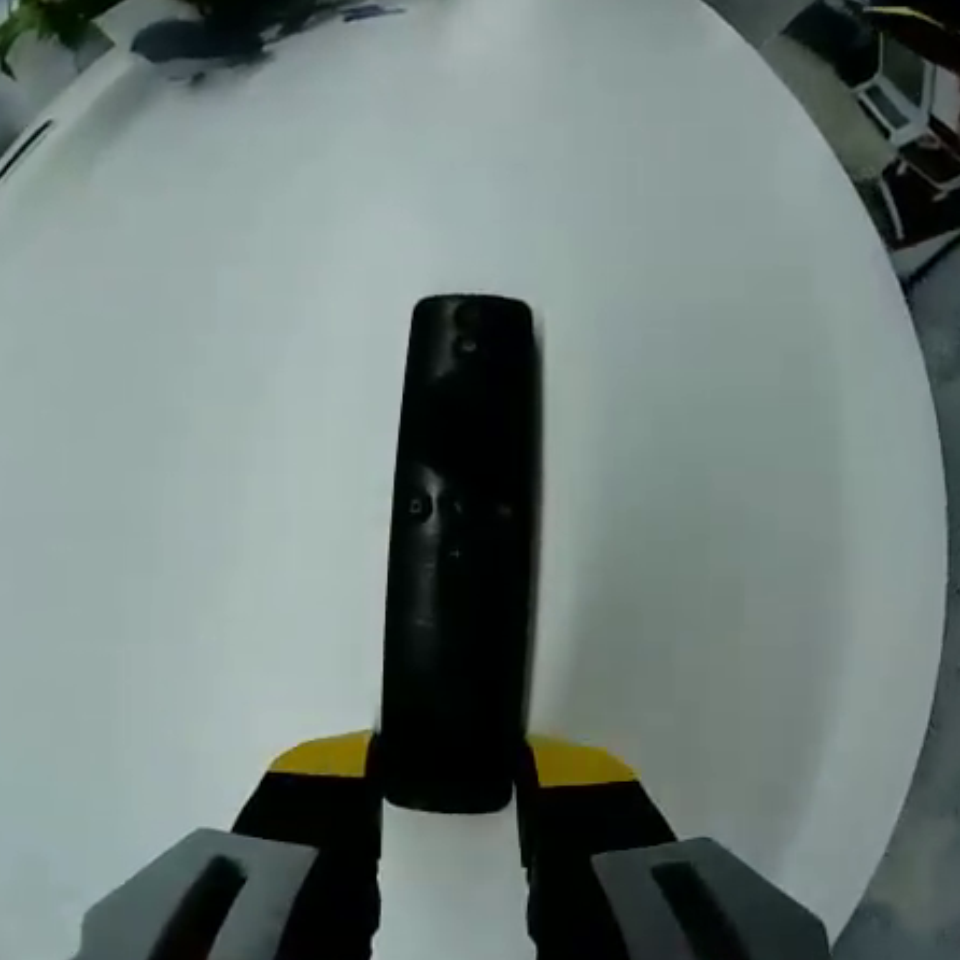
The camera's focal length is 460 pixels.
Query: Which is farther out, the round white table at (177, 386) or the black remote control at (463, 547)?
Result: The round white table, by depth.
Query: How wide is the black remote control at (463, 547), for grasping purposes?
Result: About 4.1 cm, judging by the image.
